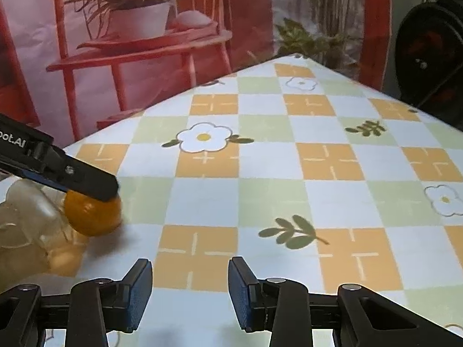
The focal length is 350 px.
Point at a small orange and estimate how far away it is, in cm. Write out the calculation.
Position in the image: (91, 217)
Endpoints: (64, 212), (121, 217)
Apparent size = √((121 − 64)² + (217 − 212)²) = 57 px
Real size ≈ 4.0 cm
Distance = focal length × real size ÷ apparent size = 350 × 4.0 ÷ 57 = 24.6 cm
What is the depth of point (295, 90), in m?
0.406
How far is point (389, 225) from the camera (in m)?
0.226
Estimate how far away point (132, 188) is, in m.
0.292
